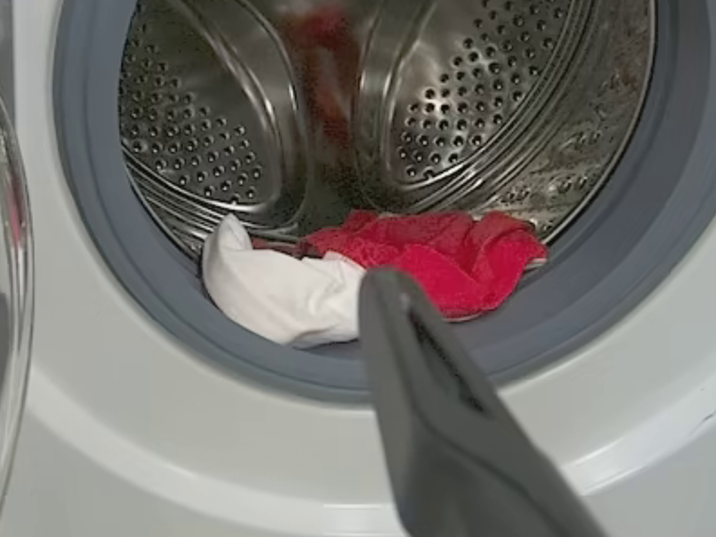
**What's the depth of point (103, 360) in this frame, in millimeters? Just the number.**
443

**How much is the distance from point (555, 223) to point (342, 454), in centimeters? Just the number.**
17

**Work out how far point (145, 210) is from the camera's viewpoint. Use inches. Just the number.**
17

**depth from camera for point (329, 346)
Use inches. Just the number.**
19

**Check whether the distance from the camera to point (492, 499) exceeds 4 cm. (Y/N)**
Y

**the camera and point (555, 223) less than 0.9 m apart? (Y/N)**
Y

